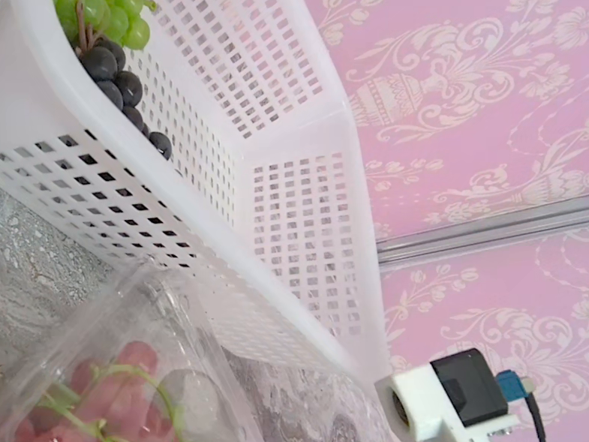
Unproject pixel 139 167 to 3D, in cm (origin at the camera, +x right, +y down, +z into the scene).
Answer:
(-4.7, -1.6, 15.0)

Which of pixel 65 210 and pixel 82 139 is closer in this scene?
pixel 82 139

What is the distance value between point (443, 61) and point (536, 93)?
0.423ft

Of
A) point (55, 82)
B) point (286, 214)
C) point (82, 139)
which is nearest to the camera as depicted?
point (55, 82)

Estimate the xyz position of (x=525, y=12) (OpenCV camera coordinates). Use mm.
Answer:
(226, -202, 642)

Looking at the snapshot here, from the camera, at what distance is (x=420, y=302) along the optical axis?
3.091 ft

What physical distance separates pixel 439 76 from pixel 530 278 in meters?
0.366

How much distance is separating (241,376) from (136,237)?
0.215 meters

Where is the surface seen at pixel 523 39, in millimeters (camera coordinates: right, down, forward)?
(235, -184, 670)

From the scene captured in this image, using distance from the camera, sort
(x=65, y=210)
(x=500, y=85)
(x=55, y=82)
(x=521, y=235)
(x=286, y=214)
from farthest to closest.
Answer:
(x=521, y=235), (x=500, y=85), (x=286, y=214), (x=65, y=210), (x=55, y=82)

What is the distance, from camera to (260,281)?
21.3 cm

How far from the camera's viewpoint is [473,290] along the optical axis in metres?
0.924

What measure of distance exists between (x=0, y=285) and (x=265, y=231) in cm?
27.9

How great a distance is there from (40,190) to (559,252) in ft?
2.822

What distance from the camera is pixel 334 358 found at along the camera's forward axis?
28.6cm

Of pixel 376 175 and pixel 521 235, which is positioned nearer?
pixel 376 175

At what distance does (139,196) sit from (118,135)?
0.169ft

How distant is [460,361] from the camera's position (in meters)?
0.273

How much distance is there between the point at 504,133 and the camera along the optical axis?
2.586 feet

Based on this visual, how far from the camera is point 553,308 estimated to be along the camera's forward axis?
872 millimetres

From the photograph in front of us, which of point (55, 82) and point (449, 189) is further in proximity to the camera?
point (449, 189)

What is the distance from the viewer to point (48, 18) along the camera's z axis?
0.125 m

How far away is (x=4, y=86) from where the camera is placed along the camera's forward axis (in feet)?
0.484
